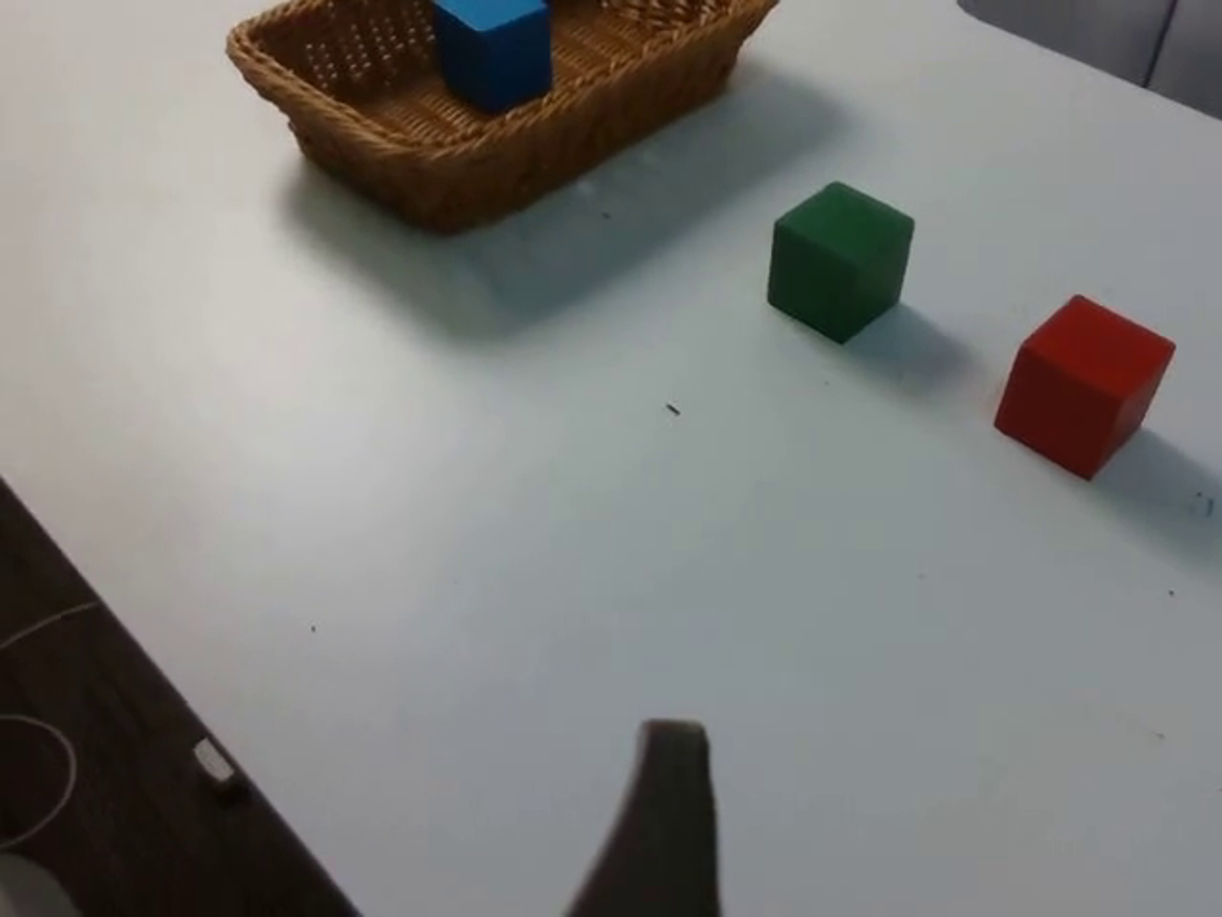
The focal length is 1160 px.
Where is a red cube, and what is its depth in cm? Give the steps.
Position in the image: (1083, 383)
Edge pixels: (1044, 457), (1116, 314)
Apparent span = √((1116 - 1044)² + (457 - 314)²) = 160 px
True span ≈ 6.9 cm
Depth = focal length × true span / apparent span = 1160 × 6.9 / 160 = 50.0 cm
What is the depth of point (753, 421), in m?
0.550
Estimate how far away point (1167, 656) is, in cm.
46.3
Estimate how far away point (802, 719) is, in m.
0.444
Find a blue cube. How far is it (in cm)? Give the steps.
Position in the image: (493, 46)
Edge pixels: (440, 57), (550, 57)
Apparent span = 550 - 440 = 110 px
True span ≈ 6.7 cm
Depth = focal length × true span / apparent span = 1160 × 6.7 / 110 = 70.7 cm
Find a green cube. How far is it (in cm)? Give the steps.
Position in the image: (841, 258)
Edge pixels: (806, 323), (870, 195)
Apparent span = √((870 - 806)² + (323 - 195)²) = 143 px
True span ≈ 6.9 cm
Depth = focal length × true span / apparent span = 1160 × 6.9 / 143 = 56.0 cm
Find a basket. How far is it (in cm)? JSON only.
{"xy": [478, 136], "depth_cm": 58.2}
